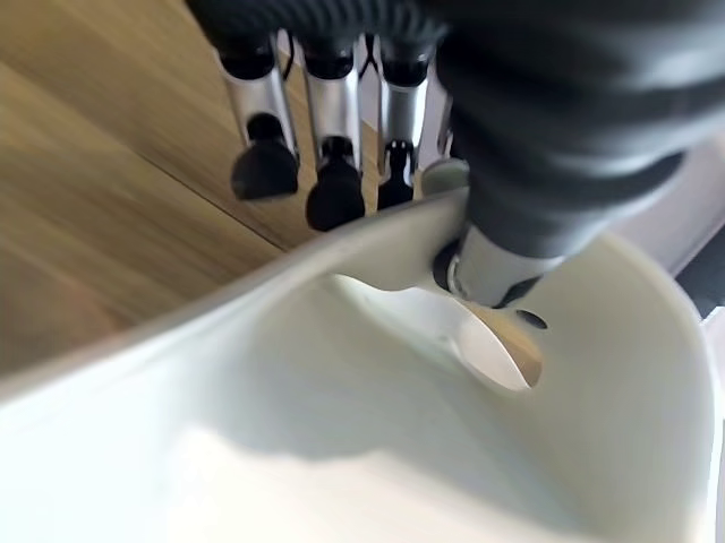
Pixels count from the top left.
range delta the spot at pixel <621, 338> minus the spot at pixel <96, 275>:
-2.7 cm
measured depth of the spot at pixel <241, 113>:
10.7 cm
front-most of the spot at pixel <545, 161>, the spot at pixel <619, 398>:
the spot at pixel <545, 161>
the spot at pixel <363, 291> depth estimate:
17.9 cm
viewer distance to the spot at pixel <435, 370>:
17.7 cm
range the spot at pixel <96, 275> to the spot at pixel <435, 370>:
15.3 cm
